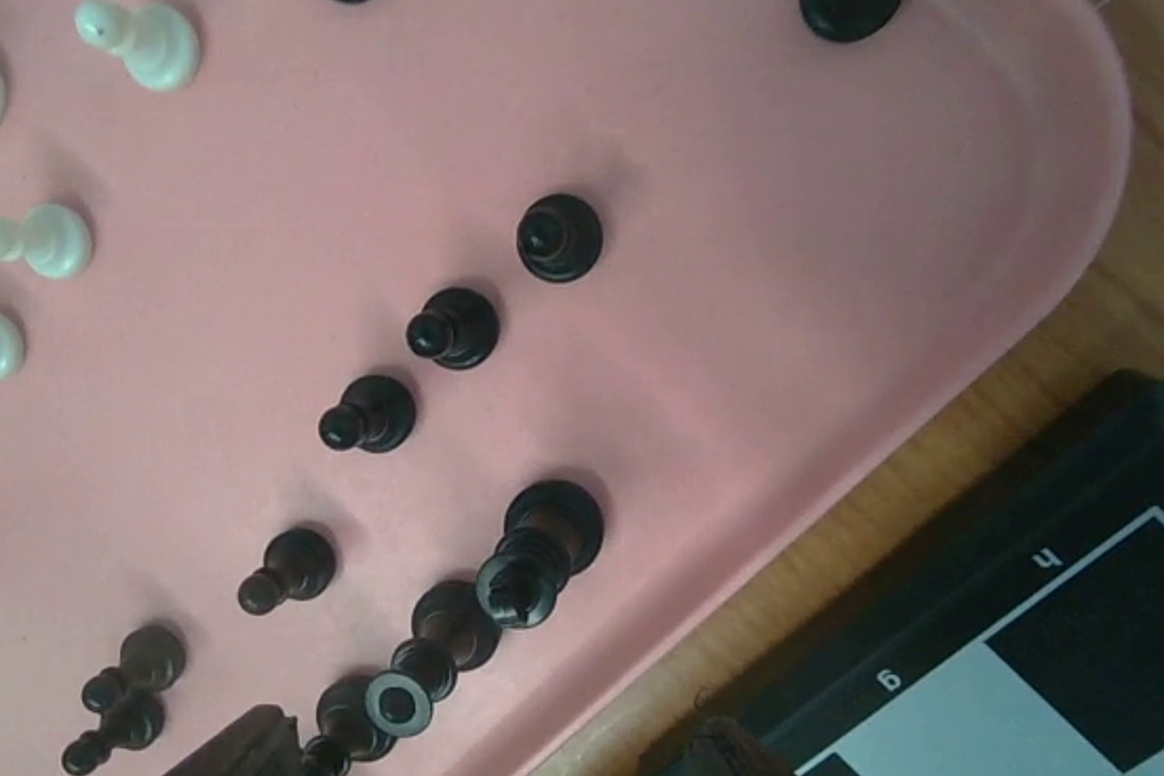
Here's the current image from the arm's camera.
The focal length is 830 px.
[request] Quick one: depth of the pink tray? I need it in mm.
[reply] about 140 millimeters
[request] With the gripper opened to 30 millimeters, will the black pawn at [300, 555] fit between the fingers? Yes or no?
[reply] yes
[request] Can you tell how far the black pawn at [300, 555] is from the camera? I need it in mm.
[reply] about 175 millimeters
